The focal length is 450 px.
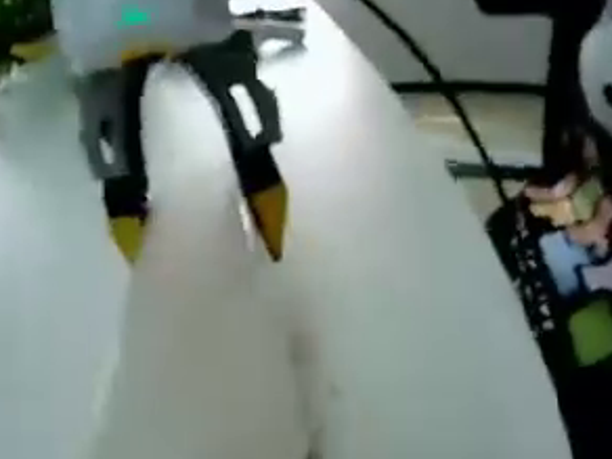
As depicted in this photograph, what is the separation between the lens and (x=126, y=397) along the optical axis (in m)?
0.10

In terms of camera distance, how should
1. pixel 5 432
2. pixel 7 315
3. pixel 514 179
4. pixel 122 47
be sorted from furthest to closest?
pixel 514 179, pixel 7 315, pixel 5 432, pixel 122 47

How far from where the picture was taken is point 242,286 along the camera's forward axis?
0.14m

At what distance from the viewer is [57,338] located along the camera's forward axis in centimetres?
25.4

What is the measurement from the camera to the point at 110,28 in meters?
0.14

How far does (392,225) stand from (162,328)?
22.7cm

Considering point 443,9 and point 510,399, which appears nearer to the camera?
point 510,399

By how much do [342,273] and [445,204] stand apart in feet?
0.37

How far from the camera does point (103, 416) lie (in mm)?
92

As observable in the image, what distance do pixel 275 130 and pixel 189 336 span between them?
0.14 m

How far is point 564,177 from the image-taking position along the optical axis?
371mm

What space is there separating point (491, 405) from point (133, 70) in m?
0.25

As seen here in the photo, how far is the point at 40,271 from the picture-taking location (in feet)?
1.03

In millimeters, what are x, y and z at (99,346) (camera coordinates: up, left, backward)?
(-73, 129, -248)

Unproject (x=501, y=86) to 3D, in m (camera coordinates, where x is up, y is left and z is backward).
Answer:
(0.936, -1.304, -2.556)

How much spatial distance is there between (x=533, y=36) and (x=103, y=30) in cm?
293.8

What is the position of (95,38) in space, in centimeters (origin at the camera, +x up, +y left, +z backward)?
(7.6, 7.5, -14.2)

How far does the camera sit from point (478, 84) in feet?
8.38

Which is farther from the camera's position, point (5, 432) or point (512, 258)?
point (512, 258)

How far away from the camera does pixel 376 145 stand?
420 millimetres

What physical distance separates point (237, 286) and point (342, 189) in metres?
0.23

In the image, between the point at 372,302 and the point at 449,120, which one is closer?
the point at 372,302

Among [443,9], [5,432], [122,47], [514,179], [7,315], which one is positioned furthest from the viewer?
[443,9]
